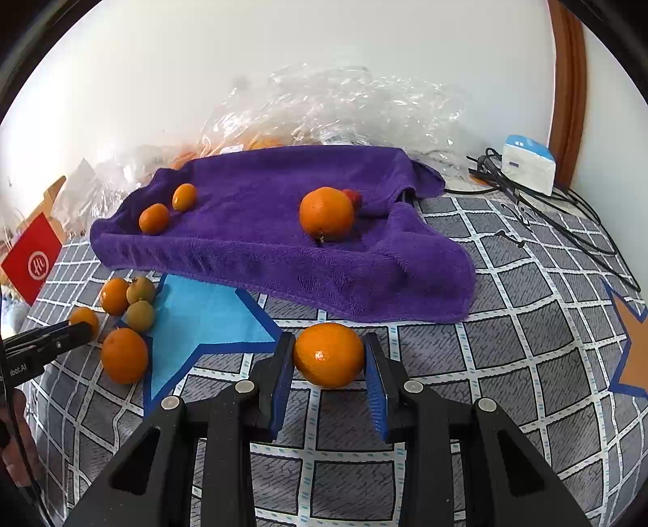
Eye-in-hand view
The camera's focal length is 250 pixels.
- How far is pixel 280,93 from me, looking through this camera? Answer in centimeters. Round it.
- Estimated at 33cm.
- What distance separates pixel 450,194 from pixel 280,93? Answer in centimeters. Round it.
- It comes to 32cm.
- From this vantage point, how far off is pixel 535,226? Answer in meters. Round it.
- It's 0.20m away.
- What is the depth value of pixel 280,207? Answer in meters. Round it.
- 0.24m from the camera.
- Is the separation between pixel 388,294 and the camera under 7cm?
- no
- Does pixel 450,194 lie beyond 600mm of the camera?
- no
